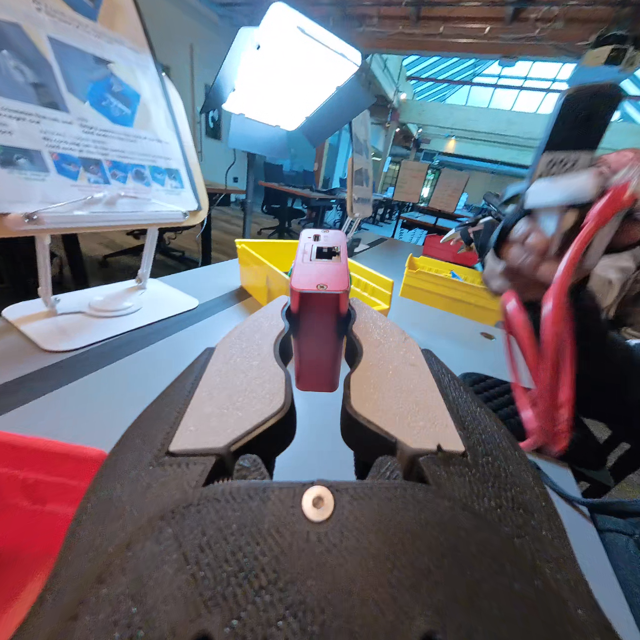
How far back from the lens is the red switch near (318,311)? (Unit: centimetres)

10.8 centimetres.

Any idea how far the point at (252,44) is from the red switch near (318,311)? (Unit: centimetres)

61.8 centimetres.

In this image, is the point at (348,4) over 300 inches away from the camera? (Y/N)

N.

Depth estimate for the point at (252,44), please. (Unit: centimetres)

47.5 centimetres.

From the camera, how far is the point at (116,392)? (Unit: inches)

12.1 inches.

